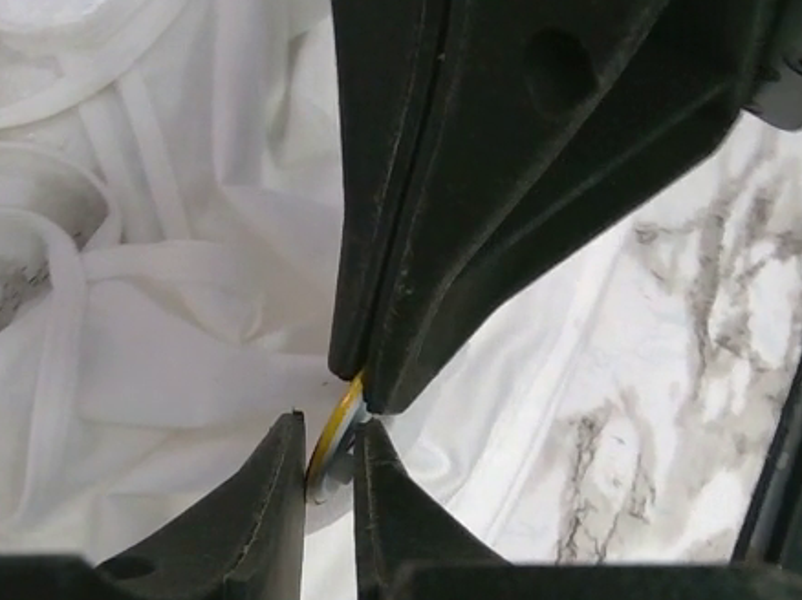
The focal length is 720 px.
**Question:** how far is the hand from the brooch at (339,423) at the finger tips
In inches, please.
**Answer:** 0.7 inches

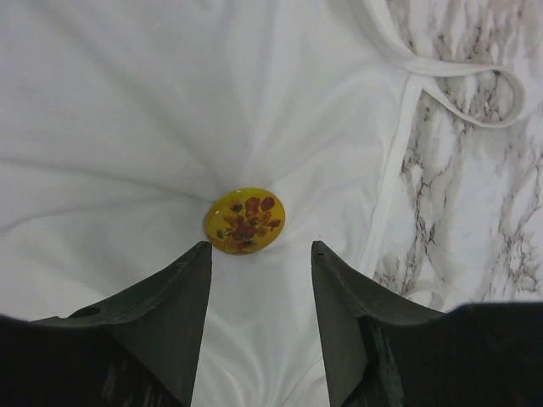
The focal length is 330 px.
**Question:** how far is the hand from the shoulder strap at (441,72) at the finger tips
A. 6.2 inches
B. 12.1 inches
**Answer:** A

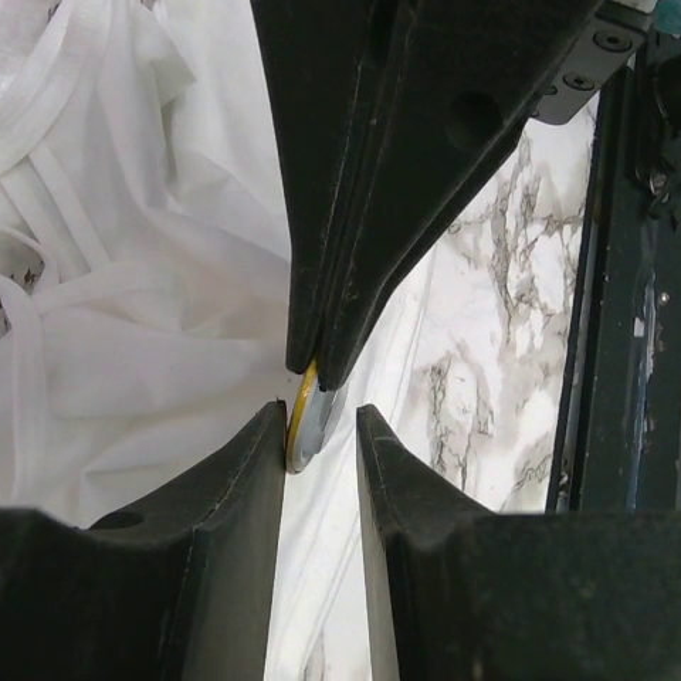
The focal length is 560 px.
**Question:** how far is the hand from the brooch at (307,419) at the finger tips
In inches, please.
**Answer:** 0.6 inches

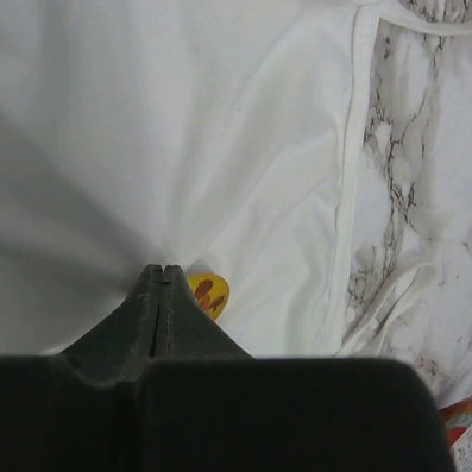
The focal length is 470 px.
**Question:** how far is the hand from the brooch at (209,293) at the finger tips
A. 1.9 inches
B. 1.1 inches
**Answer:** B

